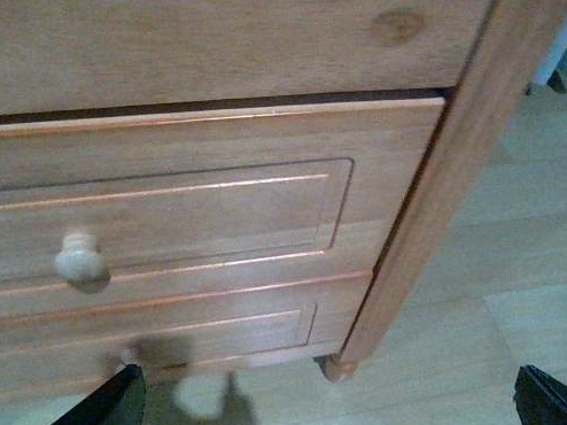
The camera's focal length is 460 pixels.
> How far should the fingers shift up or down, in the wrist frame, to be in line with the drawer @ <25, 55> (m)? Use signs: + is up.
0.059
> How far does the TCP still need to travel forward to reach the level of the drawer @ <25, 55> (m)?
0.096
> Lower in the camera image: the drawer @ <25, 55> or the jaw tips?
the jaw tips
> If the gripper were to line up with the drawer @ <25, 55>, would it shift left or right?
left
